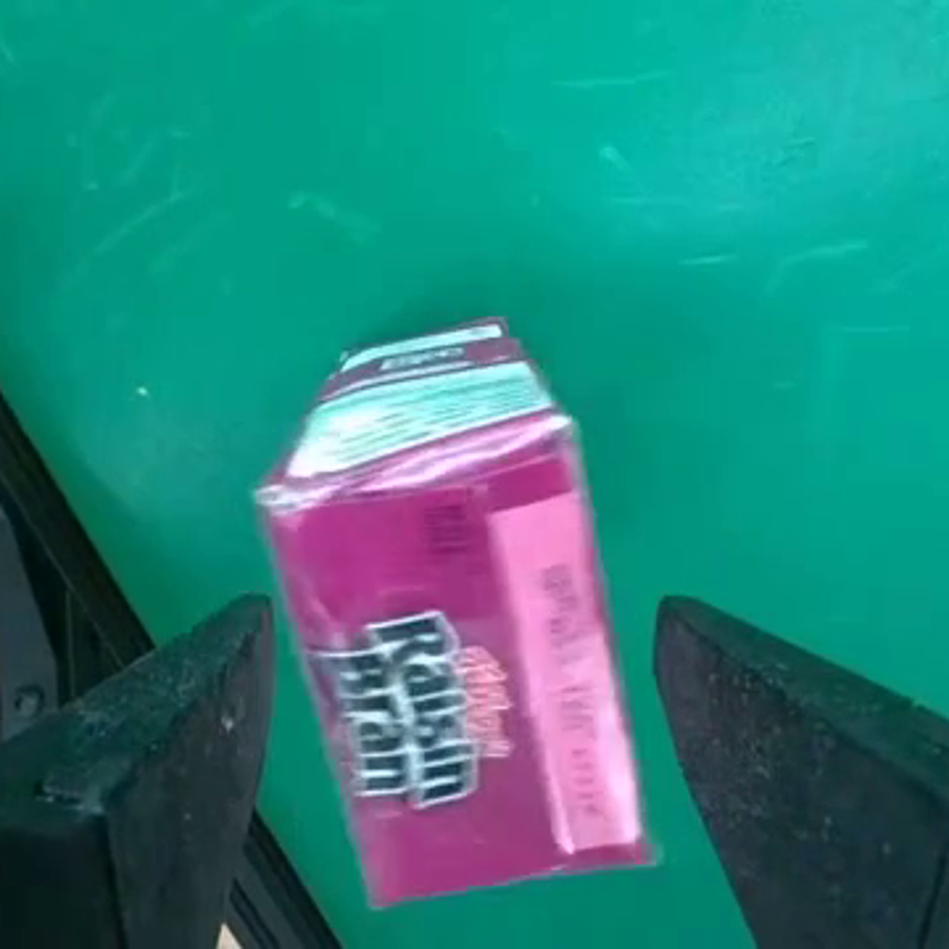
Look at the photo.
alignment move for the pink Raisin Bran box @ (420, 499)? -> left by 0.6 cm / up by 1.8 cm
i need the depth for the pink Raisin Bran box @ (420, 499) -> 10.2 cm
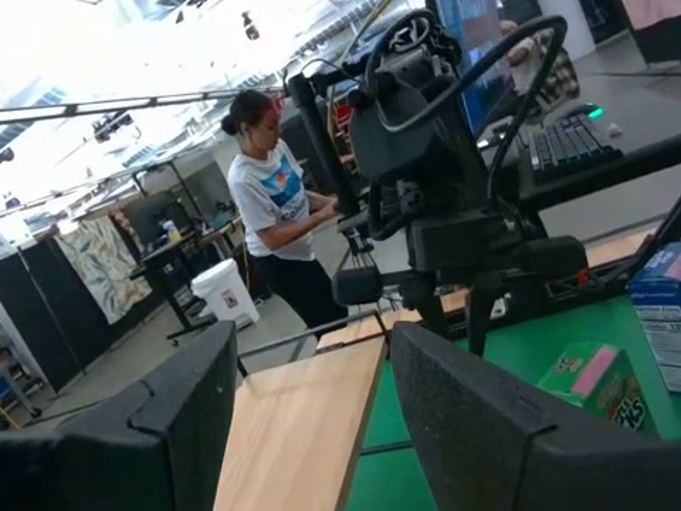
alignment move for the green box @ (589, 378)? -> right by 22.3 cm / down by 14.2 cm
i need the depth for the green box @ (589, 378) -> 33.6 cm
